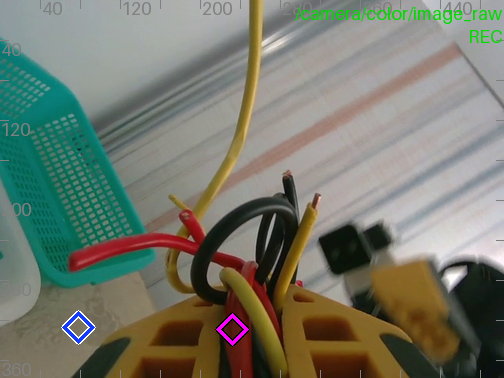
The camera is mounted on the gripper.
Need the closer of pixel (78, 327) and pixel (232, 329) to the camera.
pixel (232, 329)
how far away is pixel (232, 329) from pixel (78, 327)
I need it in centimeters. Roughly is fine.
44 cm
